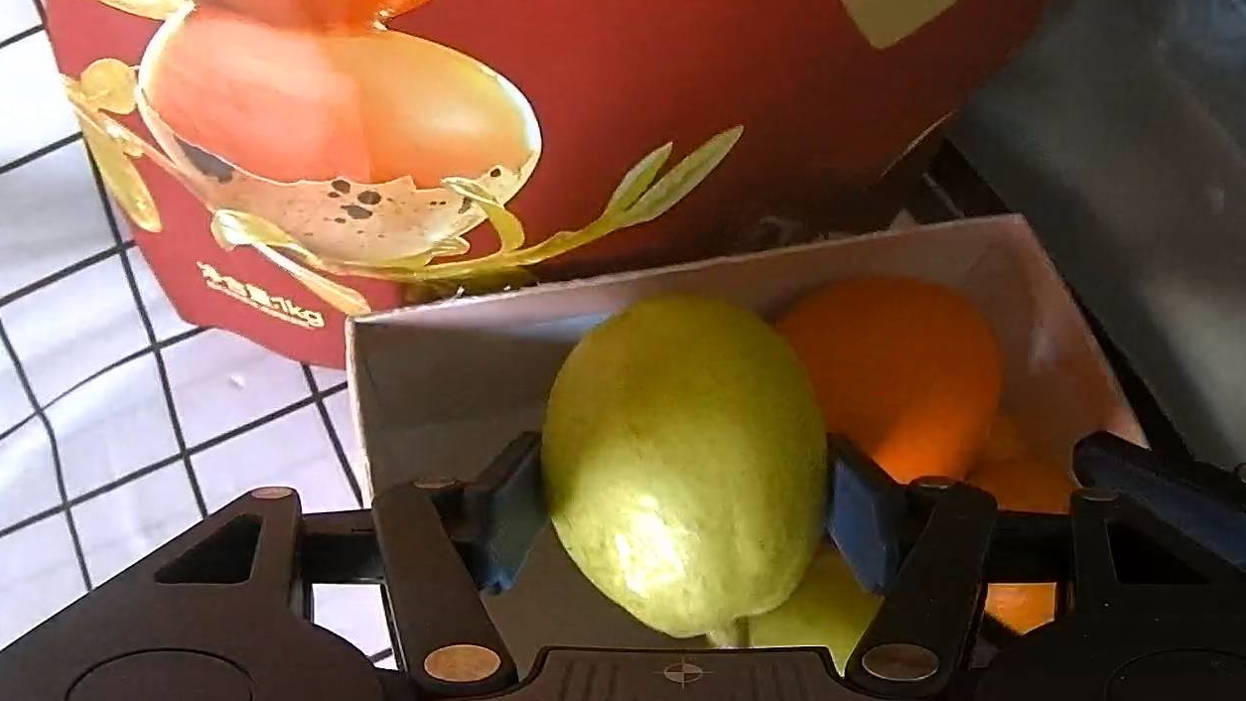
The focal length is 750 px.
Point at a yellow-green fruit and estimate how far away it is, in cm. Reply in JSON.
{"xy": [686, 444], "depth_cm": 11.9}
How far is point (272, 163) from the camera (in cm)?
12.8
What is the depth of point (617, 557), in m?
0.121
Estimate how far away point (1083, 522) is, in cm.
7.9
